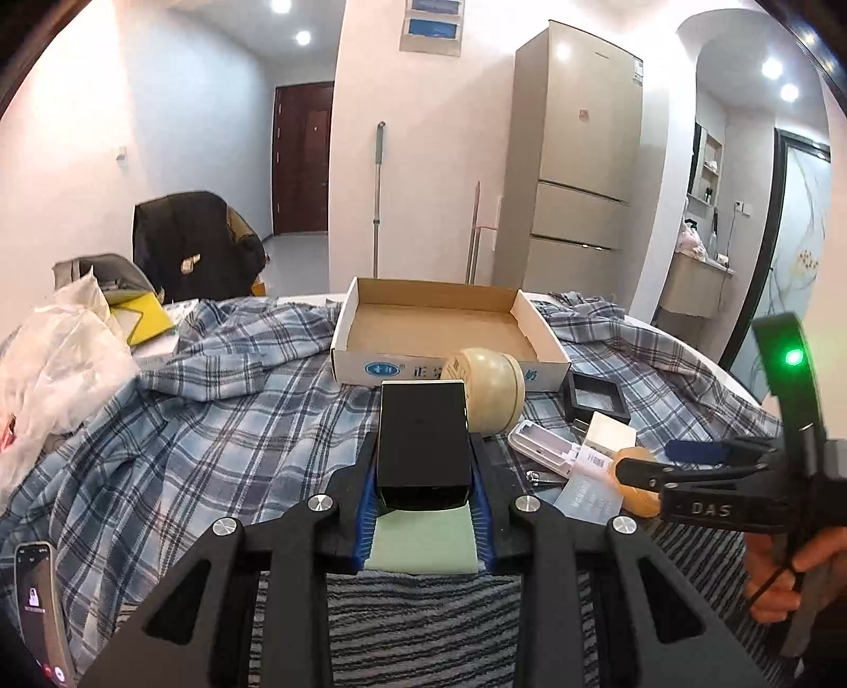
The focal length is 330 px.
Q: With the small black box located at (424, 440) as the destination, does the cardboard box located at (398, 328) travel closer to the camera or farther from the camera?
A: Closer.
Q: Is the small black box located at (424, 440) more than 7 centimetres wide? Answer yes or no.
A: No.
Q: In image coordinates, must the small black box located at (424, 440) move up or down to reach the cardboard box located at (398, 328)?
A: Up.
